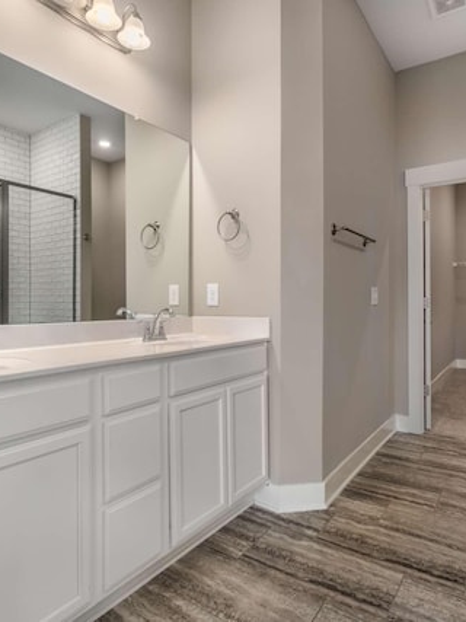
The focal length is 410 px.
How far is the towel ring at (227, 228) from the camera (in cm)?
220.5
